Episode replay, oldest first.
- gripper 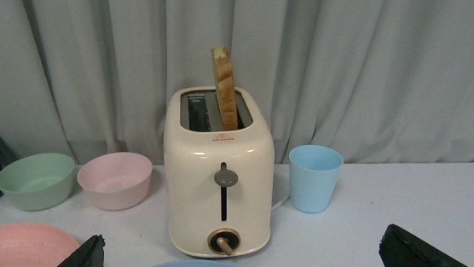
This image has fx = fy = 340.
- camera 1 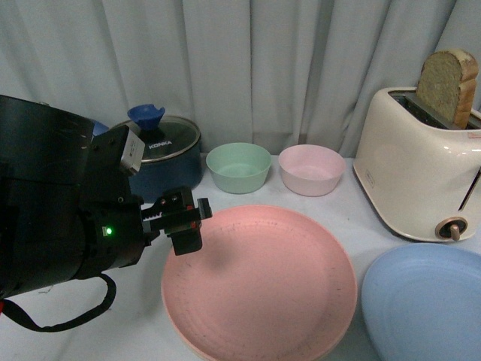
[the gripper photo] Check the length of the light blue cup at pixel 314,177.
10.1 centimetres.
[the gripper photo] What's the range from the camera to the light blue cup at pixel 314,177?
46.7 centimetres.
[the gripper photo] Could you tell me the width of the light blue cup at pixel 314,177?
6.5 centimetres.
